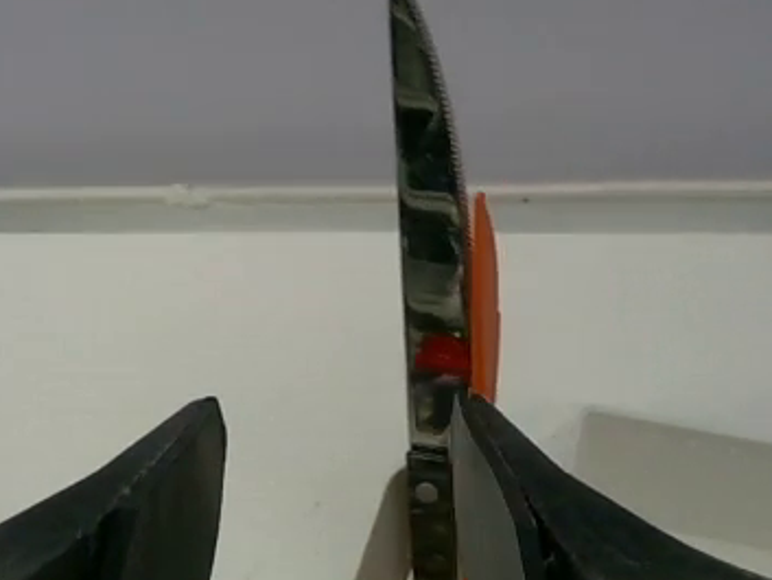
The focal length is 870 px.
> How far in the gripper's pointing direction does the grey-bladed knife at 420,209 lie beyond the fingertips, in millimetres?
51 millimetres
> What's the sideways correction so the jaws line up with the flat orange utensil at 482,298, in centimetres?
right by 3.2 centimetres
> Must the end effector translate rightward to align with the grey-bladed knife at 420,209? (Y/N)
Y
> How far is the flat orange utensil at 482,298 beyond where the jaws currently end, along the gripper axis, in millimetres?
49 millimetres
